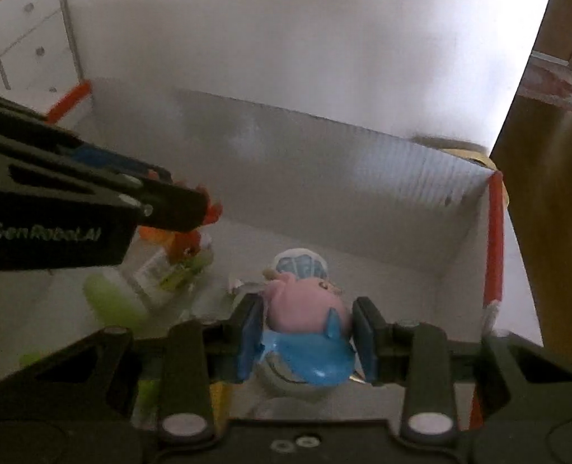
**Question:** Which one's further back, point 445,1 or point 250,214?
**Answer:** point 445,1

**Question:** Which one's further back, point 354,6 or point 380,222?
**Answer:** point 354,6

**Question:** Which one's further back, point 519,222 or point 565,8?
**Answer:** point 565,8

